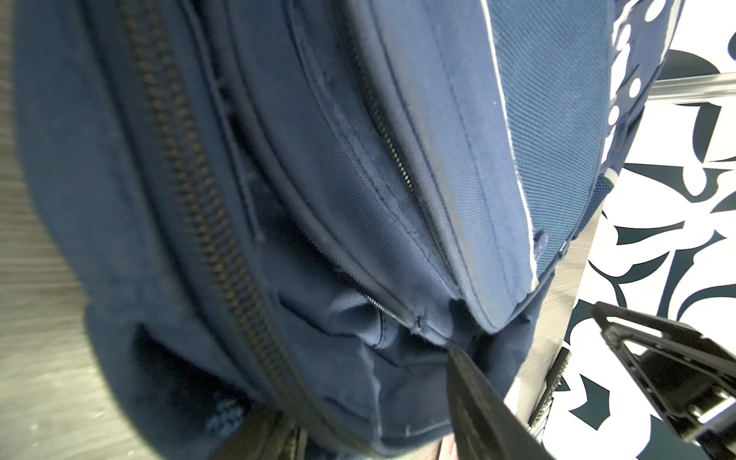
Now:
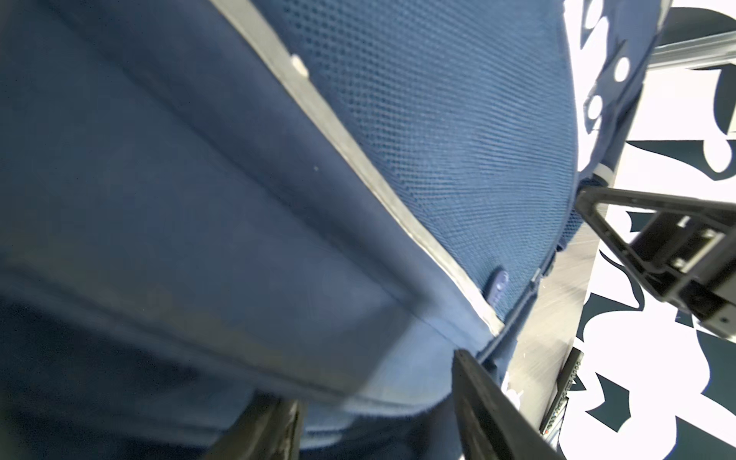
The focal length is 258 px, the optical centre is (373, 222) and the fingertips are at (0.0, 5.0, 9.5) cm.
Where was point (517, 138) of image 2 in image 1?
[571, 122]
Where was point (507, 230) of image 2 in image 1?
[550, 200]
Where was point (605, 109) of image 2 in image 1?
[620, 119]
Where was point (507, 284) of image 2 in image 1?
[544, 245]
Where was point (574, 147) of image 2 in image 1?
[602, 140]
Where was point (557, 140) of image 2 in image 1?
[593, 132]
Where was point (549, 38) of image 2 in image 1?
[601, 50]
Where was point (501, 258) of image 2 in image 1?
[543, 223]
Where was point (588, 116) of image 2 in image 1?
[608, 122]
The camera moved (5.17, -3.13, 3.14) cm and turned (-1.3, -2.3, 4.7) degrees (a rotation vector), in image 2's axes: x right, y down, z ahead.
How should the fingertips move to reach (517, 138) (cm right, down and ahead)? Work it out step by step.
Match in image 1: (571, 122)
Lens distortion: small
Corrected for the turn = (571, 122) rotated by (1.3, 2.3, -4.7) degrees = (580, 95)
Shift in x = 580 - 517 = 63 px
Pixels from centre = 580 - 373 = 207 px
Depth = (focal length * move right - pixels from centre * move ahead) / shift = (258 * 5.17 - 207 * 3.14) / 63 = (1333.86 - 649.98) / 63 = 683.88 / 63 = 10.9 cm
Right of the camera ≈ 6.1 cm
Down from the camera ≈ -3.3 cm
From the fingertips = (right, down, depth) - fingertips = (6.1, -3.3, 10.9) - (0.0, 5.0, 9.5) = (6.1, -8.3, 1.4) cm
Between the fingers? no
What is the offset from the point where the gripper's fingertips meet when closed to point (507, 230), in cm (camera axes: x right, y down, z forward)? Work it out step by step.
Match in image 1: (550, 200)
Lens distortion: small
Corrected for the turn = (550, 200) rotated by (1.3, 2.3, -4.7) degrees = (563, 178)
Shift in x = 563 - 507 = 56 px
Pixels from centre = 563 - 373 = 190 px
Depth = (focal length * move right - pixels from centre * move ahead) / shift = (258 * 5.17 - 190 * 3.14) / 56 = (1333.86 - 596.6) / 56 = 737.26 / 56 = 13.2 cm
Right of the camera = (x - centre x) * depth / focal length = (507 - 373) * 13.2 / 258 = 6.9 cm
Down from the camera = (y - centre y) * depth / focal length = (230 - 222) * 13.2 / 258 = 0.4 cm
From the fingertips = (right, down, depth) - fingertips = (6.9, 0.4, 13.2) - (0.0, 5.0, 9.5) = (6.9, -4.6, 3.7) cm
Between the fingers? no
